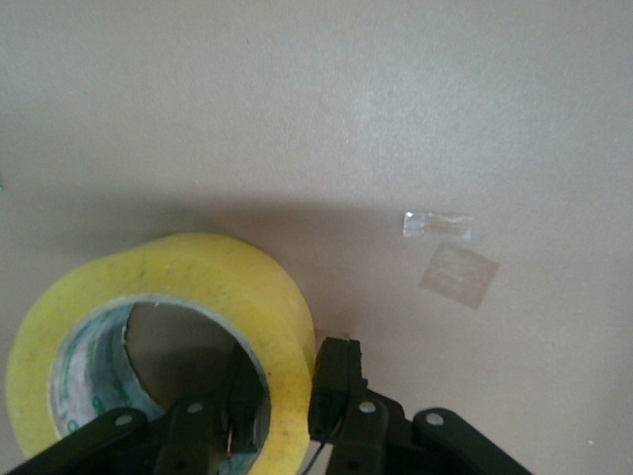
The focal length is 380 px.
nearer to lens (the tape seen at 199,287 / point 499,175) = the tape seen at 199,287
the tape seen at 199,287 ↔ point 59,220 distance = 3.9 inches
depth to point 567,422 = 7.2 inches
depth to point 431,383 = 7.1 inches
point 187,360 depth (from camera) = 7.1 inches
